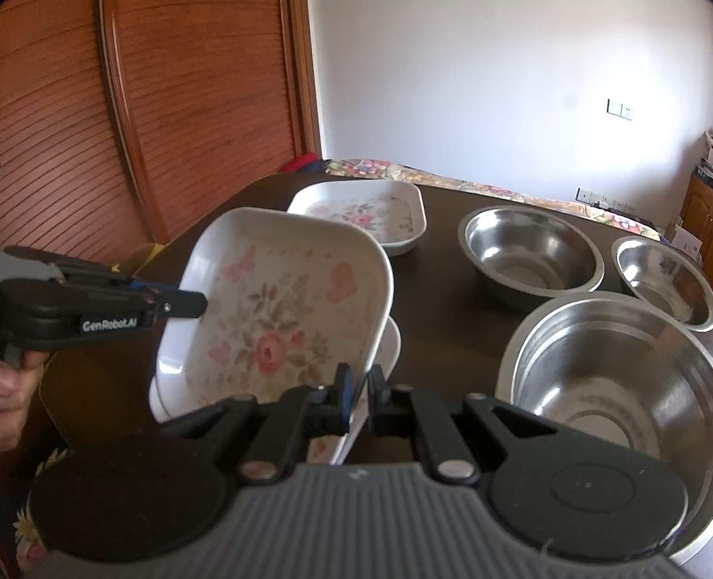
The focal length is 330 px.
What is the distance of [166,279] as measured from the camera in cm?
32.2

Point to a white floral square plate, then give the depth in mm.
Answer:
[276, 308], 172 mm

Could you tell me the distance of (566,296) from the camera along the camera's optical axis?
167 mm

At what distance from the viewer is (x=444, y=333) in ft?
0.775

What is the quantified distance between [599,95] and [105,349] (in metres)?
2.177

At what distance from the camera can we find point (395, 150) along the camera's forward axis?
82.20 inches

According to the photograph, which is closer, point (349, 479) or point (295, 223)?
point (349, 479)

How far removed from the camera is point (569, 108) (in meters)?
1.386

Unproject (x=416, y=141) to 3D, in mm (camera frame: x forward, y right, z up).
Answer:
(1982, 386, 951)

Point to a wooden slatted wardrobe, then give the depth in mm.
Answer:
(130, 122), 588 mm

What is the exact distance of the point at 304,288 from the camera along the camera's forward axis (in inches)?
6.66

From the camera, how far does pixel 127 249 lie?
72.8 cm

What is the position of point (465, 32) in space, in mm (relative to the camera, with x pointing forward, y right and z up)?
(1393, 609, 1453)

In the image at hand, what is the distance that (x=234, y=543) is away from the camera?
37mm

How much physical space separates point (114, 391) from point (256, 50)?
3.615 ft

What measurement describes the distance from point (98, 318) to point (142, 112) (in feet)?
2.560

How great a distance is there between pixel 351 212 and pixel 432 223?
0.302 feet

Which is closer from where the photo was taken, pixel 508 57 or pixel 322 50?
pixel 508 57

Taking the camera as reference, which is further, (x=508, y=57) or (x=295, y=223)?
(x=508, y=57)
